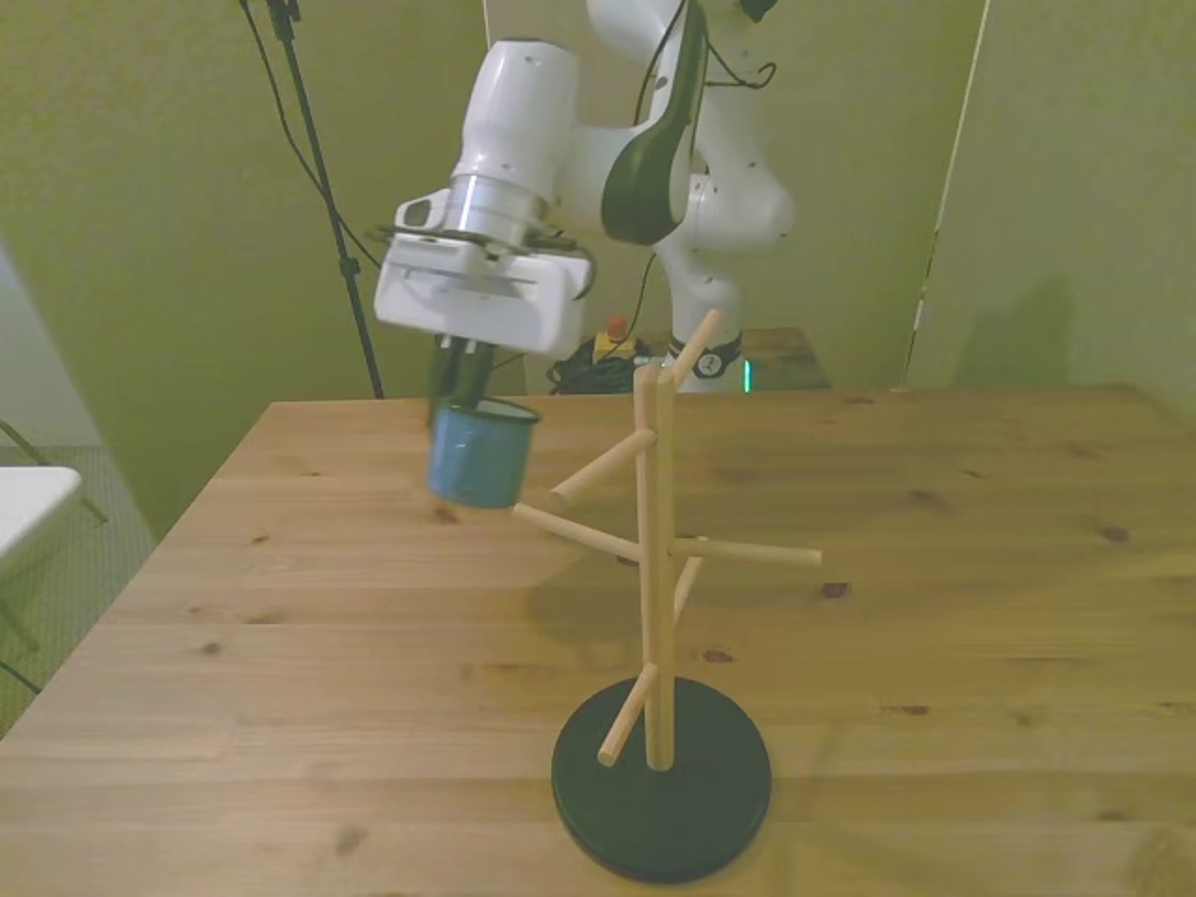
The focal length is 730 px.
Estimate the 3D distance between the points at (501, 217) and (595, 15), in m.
0.305
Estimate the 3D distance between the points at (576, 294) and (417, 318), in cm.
14.5
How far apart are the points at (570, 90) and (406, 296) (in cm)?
21.9
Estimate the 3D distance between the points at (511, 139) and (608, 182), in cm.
9.5
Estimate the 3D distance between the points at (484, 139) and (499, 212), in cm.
6.0
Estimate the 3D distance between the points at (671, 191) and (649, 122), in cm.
7.1
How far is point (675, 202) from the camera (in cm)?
64.5
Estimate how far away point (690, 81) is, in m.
0.669
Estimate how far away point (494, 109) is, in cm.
57.6
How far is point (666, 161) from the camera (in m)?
0.627
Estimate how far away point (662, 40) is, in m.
0.682
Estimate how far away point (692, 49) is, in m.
0.675
